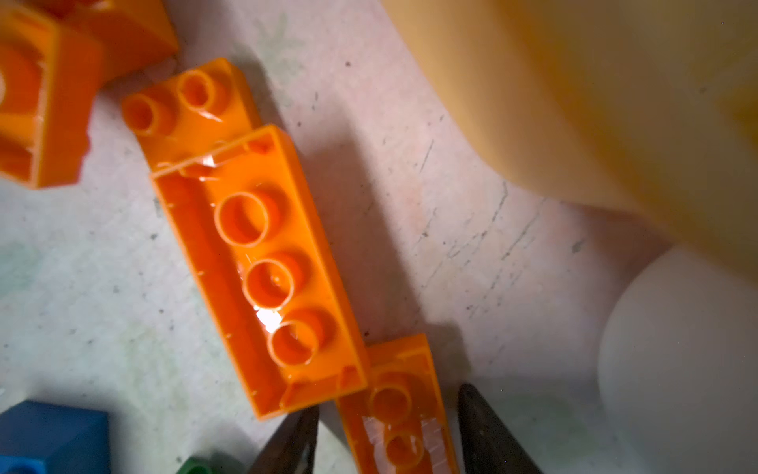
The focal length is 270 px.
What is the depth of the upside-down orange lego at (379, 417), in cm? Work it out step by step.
Actual size: about 3.2 cm
Endpoints: (344, 426), (442, 403)
Size in pixels = sqrt((442 - 344)^2 + (426 - 403)^2) = 101 px
Distance from the camera = focal length * actual size / size in pixels = 270 * 3.2 / 101 = 8.6 cm
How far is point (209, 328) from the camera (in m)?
0.093
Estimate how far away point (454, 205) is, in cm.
8.5
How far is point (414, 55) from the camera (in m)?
0.078
